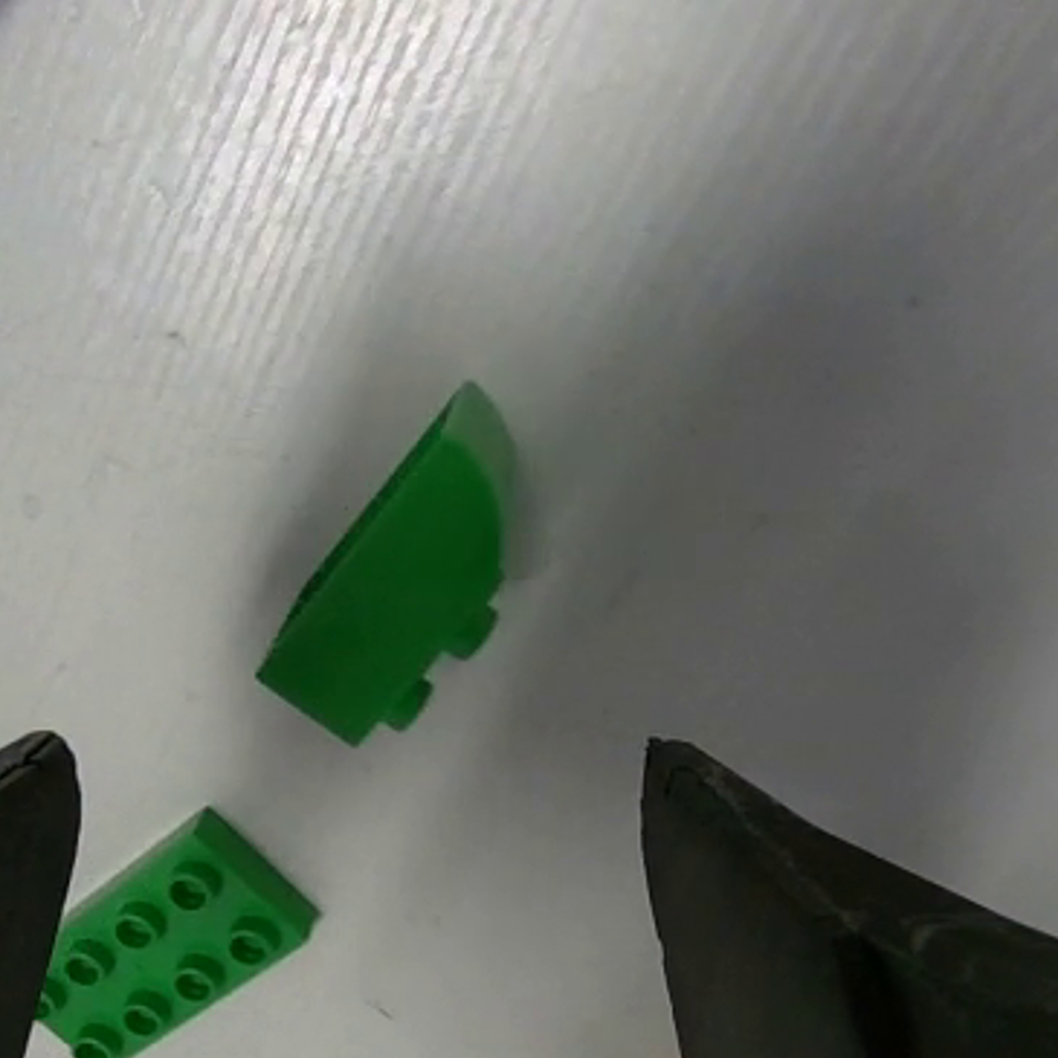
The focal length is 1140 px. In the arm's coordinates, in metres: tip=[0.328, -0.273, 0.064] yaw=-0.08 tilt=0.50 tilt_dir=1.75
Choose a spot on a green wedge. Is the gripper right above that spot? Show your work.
Green wedge: at (392, 584)
Going straight down, the gripper lands at: (380, 697)
Offset right in the picture ≈ 0.002 m
Offset up in the picture ≈ 0.018 m
Picture right, in the arm's axes = (cos(yaw), sin(yaw)) = (cos(-0.08), sin(-0.08)) = (0.997, -0.080)
Picture up, in the arm's axes = (-sin(yaw), cos(yaw)) = (0.080, 0.997)
Move = offset right × picture right + offset up × picture up = 0.002 × (0.997, -0.080) + 0.018 × (0.080, 0.997) = (0.003, 0.018) m
Goal = tip + move = (0.328, -0.273) + (0.003, 0.018) = (0.331, -0.255) m
Length of the move = √(0.003² + 0.018²) = 0.018 m
Lined up (within 0.02 m)? 0.018 < 0.02, so yes
